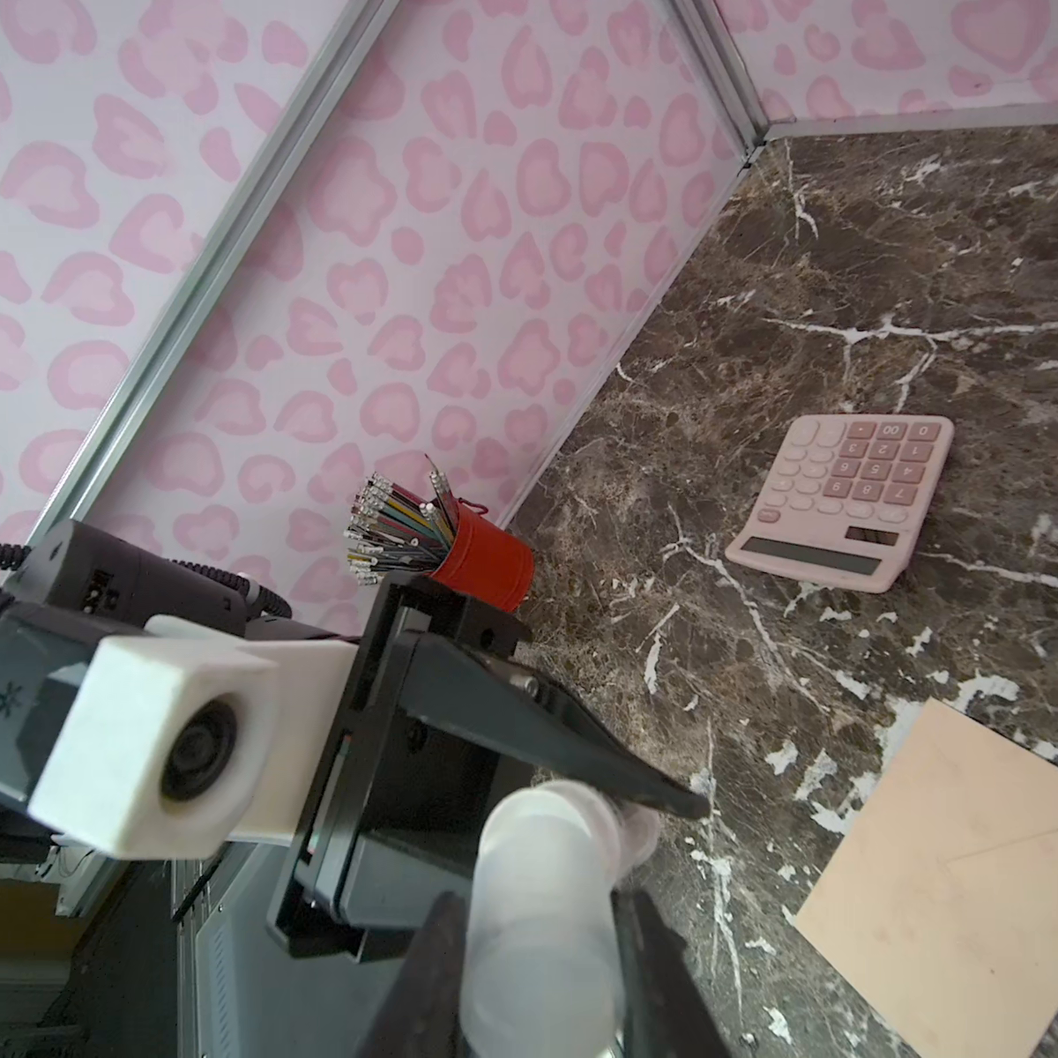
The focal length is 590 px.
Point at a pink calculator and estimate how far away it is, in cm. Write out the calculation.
Position in the image: (853, 479)
Endpoints: (771, 467), (923, 518)
Span in the image = √((923 − 771)² + (518 − 467)²) = 160 px
Actual span ≈ 11.6 cm
Depth = focal length × actual span ÷ span in the image = 590 × 11.6 ÷ 160 = 42.8 cm
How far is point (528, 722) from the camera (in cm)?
15.0
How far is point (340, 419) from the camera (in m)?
0.674
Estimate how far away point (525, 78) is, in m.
0.616
